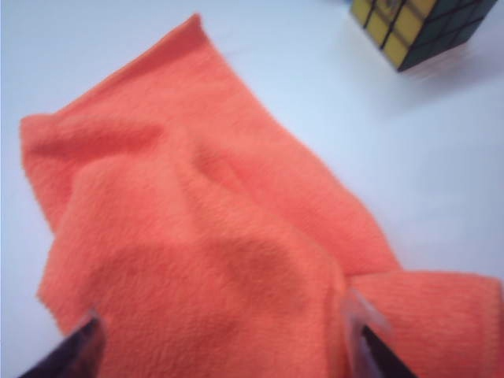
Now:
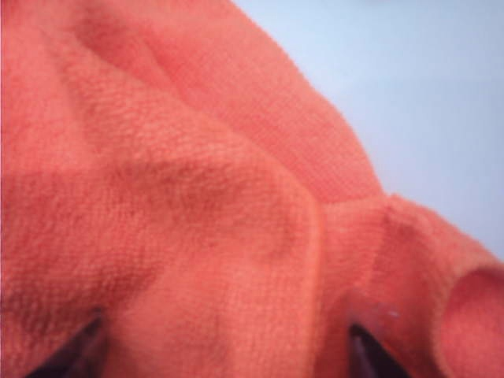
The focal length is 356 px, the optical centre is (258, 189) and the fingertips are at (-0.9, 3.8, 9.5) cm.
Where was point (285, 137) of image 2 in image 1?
[323, 221]
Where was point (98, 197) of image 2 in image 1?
[198, 263]
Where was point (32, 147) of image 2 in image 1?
[158, 232]
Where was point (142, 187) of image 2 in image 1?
[225, 255]
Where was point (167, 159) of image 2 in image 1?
[240, 235]
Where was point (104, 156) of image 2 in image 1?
[203, 235]
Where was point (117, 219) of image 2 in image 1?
[209, 278]
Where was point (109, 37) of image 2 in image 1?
[211, 164]
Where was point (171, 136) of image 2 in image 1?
[244, 221]
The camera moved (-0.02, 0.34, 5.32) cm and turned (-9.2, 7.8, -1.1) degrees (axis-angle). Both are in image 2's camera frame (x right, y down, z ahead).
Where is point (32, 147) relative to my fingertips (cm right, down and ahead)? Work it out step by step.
Same point in image 1: (158, 232)
Lens distortion: small
Without the rotation = (158, 232) rotated by (9.2, -7.8, 1.1) degrees = (104, 173)
Disparity in x = 104 − 32 = 72 px
Pixels from centre = 104 − 258 = -154 px
Depth = (focal length × move right − pixels from centre × move ahead) / disparity = (356 × (-0.02) − (-154) × 5.32) / 72 = (-7.12 − (-819.28)) / 72 = 812.16 / 72 = 11.3 cm
Right of the camera = (x − centre x) × depth / focal length = (32 − 258) × 11.3 / 356 = -7.2 cm
Down from the camera = (y − centre y) × depth / focal length = (147 − 189) × 11.3 / 356 = -1.3 cm
From the fingertips = (right, down, depth) − fingertips = (-7.2, -1.3, 11.3) − (-0.9, 3.8, 9.5) = (-6.3, -5.1, 1.8) cm
Between the fingers? no
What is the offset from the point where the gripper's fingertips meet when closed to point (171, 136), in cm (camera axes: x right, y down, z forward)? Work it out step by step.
Same point in image 1: (244, 221)
Lens distortion: small
Without the rotation = (244, 221) rotated by (9.2, -7.8, 1.1) degrees = (195, 163)
Disparity in y = 163 − 136 = 27 px
Pixels from centre = 163 − 189 = -26 px
Depth = (focal length × move down − pixels from centre × move ahead) / disparity = (356 × 0.34 − (-26) × 5.32) / 27 = (121.04 − (-138.32)) / 27 = 259.36 / 27 = 9.6 cm
Right of the camera = (x − centre x) × depth / focal length = (171 − 258) × 9.6 / 356 = -2.3 cm
Down from the camera = (y − centre y) × depth / focal length = (136 − 189) × 9.6 / 356 = -1.4 cm
From the fingertips = (right, down, depth) − fingertips = (-2.3, -1.4, 9.6) − (-0.9, 3.8, 9.5) = (-1.4, -5.2, 0.1) cm
Between the fingers? no
